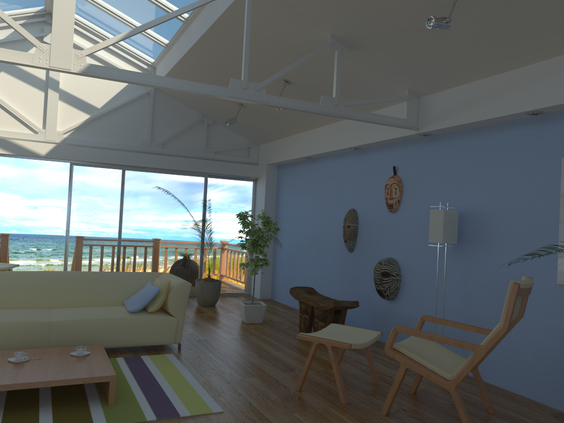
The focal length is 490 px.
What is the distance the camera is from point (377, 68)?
4.63 metres

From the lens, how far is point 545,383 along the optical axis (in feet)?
12.2

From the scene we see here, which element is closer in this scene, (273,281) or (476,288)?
(476,288)

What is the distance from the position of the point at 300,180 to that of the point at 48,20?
13.9 ft

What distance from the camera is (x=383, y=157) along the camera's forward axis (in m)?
5.62

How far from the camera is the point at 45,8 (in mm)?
6814

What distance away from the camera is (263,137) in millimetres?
7882

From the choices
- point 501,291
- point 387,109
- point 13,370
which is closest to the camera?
point 13,370

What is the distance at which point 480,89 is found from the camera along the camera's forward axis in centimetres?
416

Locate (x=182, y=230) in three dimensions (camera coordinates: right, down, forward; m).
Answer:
(-1.57, 0.30, 7.83)

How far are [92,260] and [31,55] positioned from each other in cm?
442

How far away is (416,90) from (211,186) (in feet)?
13.8

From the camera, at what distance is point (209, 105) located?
7437 millimetres

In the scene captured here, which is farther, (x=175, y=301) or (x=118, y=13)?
(x=118, y=13)

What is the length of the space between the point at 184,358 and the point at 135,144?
4.14 metres

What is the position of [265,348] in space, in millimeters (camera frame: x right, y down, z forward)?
(-166, 1364, 4905)

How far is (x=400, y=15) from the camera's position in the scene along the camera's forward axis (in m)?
3.79

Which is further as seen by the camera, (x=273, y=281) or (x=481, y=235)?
(x=273, y=281)

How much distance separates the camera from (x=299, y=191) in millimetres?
7416

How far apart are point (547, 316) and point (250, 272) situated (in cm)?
331

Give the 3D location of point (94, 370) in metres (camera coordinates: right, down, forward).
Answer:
(-1.24, 1.06, 3.28)

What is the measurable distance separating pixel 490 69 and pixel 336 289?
3.35 m

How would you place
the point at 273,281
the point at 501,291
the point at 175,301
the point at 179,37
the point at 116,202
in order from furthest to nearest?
the point at 273,281, the point at 116,202, the point at 179,37, the point at 175,301, the point at 501,291
